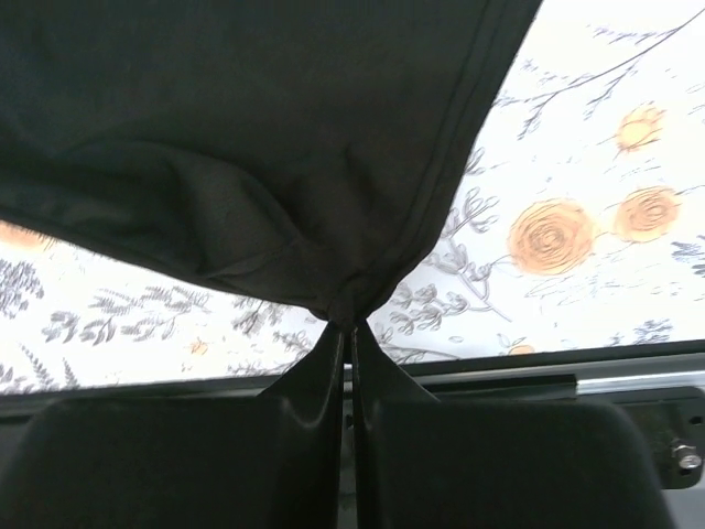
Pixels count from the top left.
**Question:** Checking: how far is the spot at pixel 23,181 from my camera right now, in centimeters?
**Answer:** About 18.6 centimetres.

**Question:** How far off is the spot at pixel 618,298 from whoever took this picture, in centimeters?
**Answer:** About 20.8 centimetres.

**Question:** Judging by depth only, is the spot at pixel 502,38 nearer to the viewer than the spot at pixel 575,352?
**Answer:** Yes.

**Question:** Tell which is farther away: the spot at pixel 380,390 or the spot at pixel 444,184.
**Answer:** The spot at pixel 444,184.

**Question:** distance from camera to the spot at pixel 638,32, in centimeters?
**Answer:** About 15.9 centimetres.

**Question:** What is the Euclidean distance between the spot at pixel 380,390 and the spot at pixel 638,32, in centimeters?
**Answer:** About 16.9 centimetres.

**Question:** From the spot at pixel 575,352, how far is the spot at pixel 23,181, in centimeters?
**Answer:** About 27.4 centimetres.

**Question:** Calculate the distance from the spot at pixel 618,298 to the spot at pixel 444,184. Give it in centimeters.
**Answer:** About 10.5 centimetres.

